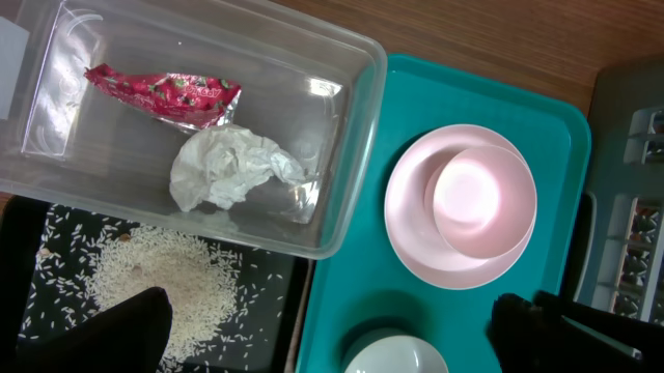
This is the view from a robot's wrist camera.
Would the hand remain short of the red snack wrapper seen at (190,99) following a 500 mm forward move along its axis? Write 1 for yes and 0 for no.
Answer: 0
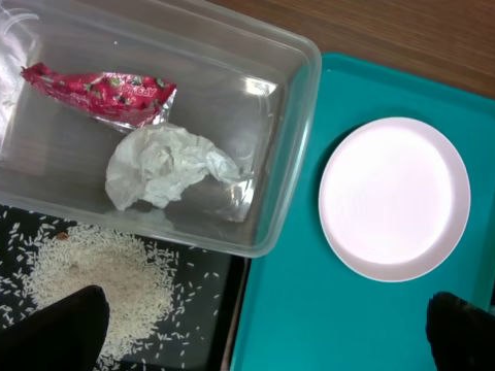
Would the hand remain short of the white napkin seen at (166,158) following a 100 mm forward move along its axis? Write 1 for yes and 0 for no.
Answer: 1
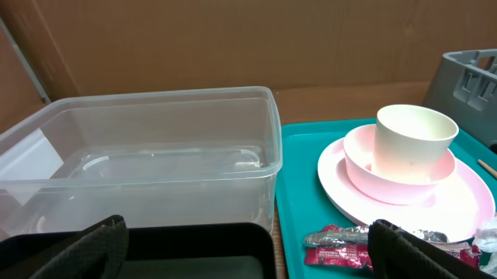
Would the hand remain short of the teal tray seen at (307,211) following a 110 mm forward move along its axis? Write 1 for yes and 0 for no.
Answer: 1
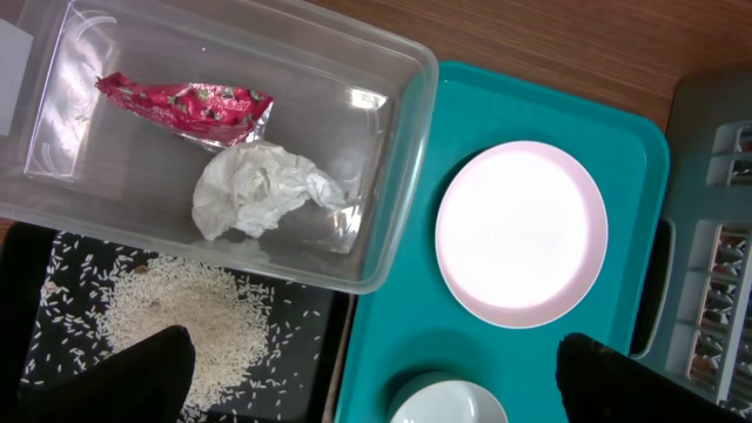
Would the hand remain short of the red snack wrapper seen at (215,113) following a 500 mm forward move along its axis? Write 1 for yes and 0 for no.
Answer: 0
